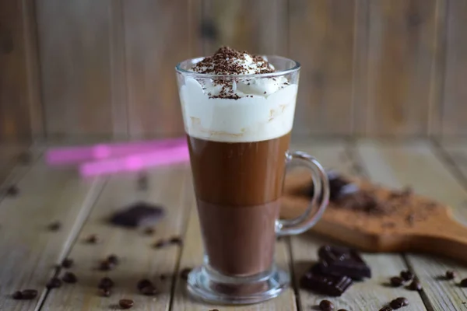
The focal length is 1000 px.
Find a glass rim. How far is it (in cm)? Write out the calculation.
Pixel: (247, 75)
Opposite edges: (175, 69), (300, 68)
Span in the image = sqrt((300 - 175)^2 + (69 - 68)^2) = 125 px
Physical span ≈ 7.9 cm
Depth = focal length * physical span / span in the image = 1000 * 7.9 / 125 = 63.2 cm
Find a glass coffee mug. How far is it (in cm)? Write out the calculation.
Pixel: (244, 177)
Opposite edges: (241, 75), (244, 303)
Span in the image = sqrt((244 - 241)^2 + (303 - 75)^2) = 228 px
Physical span ≈ 14.5 cm
Depth = focal length * physical span / span in the image = 1000 * 14.5 / 228 = 63.6 cm
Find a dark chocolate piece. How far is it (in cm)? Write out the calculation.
Pixel: (138, 215)
Opposite edges: (110, 219), (163, 211)
Span in the image = sqrt((163 - 110)^2 + (219 - 211)^2) = 54 px
Physical span ≈ 4.1 cm
Depth = focal length * physical span / span in the image = 1000 * 4.1 / 54 = 75.9 cm
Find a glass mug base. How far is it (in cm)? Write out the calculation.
Pixel: (236, 286)
Opposite edges: (187, 287), (288, 286)
Span in the image = sqrt((288 - 187)^2 + (287 - 286)^2) = 101 px
Physical span ≈ 6.6 cm
Depth = focal length * physical span / span in the image = 1000 * 6.6 / 101 = 65.3 cm
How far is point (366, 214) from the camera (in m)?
0.750
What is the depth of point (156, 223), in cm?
77.2
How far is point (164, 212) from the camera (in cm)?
79.4
